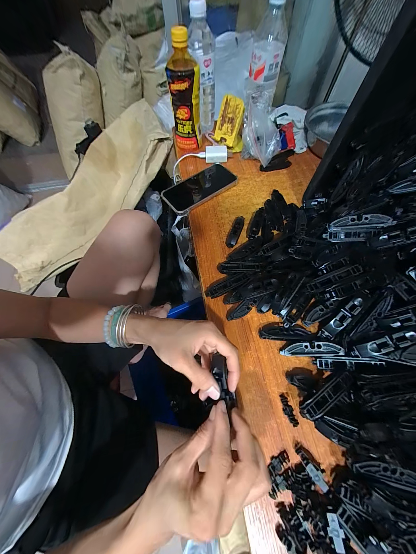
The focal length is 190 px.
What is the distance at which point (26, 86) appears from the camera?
64.37 inches

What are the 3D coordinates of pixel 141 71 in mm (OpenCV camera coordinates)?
(-347, -1078, 976)

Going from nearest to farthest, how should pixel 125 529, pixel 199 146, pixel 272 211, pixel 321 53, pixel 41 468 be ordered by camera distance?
pixel 125 529 < pixel 41 468 < pixel 272 211 < pixel 199 146 < pixel 321 53

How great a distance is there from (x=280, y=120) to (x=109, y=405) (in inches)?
29.58

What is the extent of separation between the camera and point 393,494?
0.18 metres

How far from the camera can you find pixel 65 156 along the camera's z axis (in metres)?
1.07

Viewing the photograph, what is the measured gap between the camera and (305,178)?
1.455 ft

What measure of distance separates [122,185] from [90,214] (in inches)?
6.31

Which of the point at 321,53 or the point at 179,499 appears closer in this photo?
the point at 179,499

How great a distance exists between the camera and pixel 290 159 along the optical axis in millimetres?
465

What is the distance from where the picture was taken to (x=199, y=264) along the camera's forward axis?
1.144 ft

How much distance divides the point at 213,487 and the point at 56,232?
2.740ft

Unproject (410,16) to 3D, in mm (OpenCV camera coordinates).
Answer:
(195, -251, 179)

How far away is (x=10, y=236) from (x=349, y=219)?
3.155 ft

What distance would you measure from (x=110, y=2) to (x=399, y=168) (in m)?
1.85

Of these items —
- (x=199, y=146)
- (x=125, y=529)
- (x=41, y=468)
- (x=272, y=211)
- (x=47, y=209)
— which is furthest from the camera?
(x=47, y=209)

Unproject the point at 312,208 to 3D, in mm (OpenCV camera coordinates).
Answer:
(201, -130, 356)

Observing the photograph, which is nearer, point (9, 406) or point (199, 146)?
point (9, 406)

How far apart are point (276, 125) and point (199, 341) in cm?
55.5

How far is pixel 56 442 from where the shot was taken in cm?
25.7

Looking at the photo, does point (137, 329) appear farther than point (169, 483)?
Yes

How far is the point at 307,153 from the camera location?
1.562 feet

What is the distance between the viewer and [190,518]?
5.55 inches
